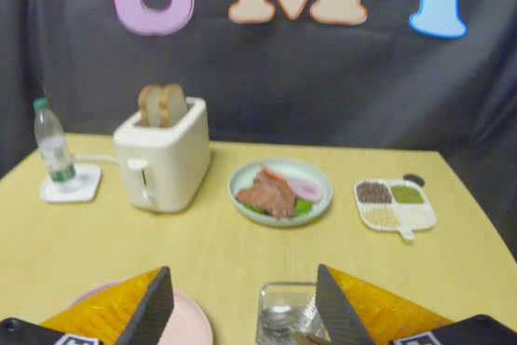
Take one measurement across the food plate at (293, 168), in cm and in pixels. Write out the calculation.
Physical span: about 20.4 cm
Edge pixels: (229, 193), (332, 193)
Apparent span = 332 - 229 = 103 px
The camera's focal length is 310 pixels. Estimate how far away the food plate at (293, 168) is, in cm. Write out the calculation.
Depth = focal length * physical span / apparent span = 310 * 20.4 / 103 = 61.4 cm
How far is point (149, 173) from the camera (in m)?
0.50
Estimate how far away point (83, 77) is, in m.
0.84
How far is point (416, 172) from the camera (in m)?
0.69
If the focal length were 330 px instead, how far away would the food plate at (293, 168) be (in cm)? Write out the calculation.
Depth = focal length * physical span / apparent span = 330 * 20.4 / 103 = 65.4 cm
